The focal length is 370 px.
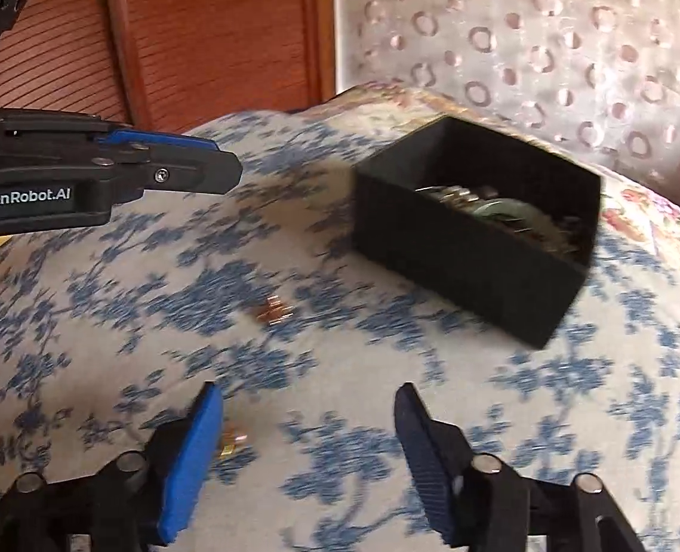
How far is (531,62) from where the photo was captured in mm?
1480

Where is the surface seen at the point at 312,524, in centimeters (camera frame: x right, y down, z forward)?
(-0.8, 9.1, 11.3)

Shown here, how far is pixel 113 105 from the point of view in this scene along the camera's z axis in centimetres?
69.8

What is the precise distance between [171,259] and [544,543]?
25.5 centimetres

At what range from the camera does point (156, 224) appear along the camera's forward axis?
0.819ft

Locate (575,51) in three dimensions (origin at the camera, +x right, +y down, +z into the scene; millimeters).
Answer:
(1198, -1134, 1292)

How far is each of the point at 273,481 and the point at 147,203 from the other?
0.244 meters

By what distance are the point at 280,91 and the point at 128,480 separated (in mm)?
1286

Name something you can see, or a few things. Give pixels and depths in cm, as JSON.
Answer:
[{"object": "bed", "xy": [370, 534], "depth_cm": 11.0}]

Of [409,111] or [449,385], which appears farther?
[409,111]

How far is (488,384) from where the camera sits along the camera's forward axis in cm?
15.7

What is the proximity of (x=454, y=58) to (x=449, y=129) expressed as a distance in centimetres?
191.4

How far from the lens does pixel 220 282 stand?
0.204 metres

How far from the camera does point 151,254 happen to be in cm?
22.4

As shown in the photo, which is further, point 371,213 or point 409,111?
point 409,111

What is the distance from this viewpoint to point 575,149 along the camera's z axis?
1609mm

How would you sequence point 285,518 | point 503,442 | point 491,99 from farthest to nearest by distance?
1. point 491,99
2. point 503,442
3. point 285,518

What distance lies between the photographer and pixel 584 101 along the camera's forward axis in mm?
1427
